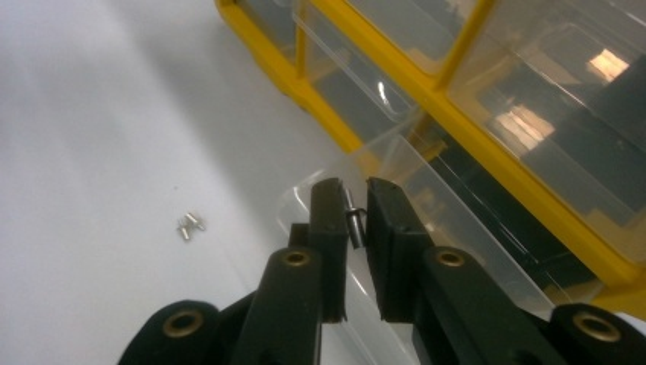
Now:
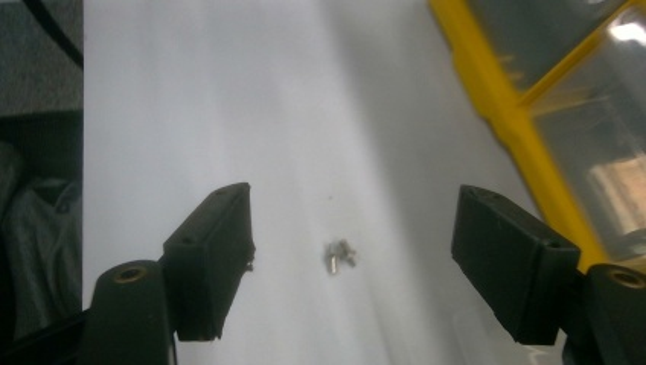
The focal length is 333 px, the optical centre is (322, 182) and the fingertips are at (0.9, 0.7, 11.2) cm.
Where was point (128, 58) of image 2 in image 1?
out of view
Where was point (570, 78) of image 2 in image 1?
[313, 49]
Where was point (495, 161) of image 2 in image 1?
[304, 124]
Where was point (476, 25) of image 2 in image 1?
[260, 30]
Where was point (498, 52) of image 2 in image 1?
[278, 44]
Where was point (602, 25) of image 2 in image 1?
[300, 2]
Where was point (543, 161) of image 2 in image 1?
[326, 111]
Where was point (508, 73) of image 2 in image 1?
[289, 58]
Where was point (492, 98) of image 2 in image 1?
[282, 78]
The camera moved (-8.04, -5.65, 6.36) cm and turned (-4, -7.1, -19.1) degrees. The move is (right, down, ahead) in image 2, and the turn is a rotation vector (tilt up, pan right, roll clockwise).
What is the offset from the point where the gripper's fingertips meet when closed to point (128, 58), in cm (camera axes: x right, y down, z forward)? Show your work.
Same point in image 1: out of view, so can't triangulate
Depth ≈ 22.7 cm
Right of the camera ≈ -13.4 cm
Down from the camera ≈ -8.6 cm
From the fingertips = (right, down, depth) − fingertips = (-13.4, -8.6, 22.7) − (0.9, 0.7, 11.2) = (-14.3, -9.3, 11.5) cm
Between the fingers? no
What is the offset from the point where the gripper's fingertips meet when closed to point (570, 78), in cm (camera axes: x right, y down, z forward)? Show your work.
Same point in image 1: (313, 49)
Lens distortion: small
Corrected for the turn = (313, 49) rotated by (4, 7.1, 19.1) degrees = (404, 31)
Shift in x = 404 − 570 = -166 px
Pixels from centre = 404 − 322 = 82 px
Depth = (focal length × move right − pixels from centre × move ahead) / shift = (333 × (-8.04) − 82 × 6.36) / (-166) = (-2677.32 − 521.52) / (-166) = -3198.84 / (-166) = 19.3 cm
Right of the camera ≈ 14.6 cm
Down from the camera ≈ -6.1 cm
From the fingertips = (right, down, depth) − fingertips = (14.6, -6.1, 19.3) − (0.9, 0.7, 11.2) = (13.7, -6.8, 8.1) cm
Between the fingers? no
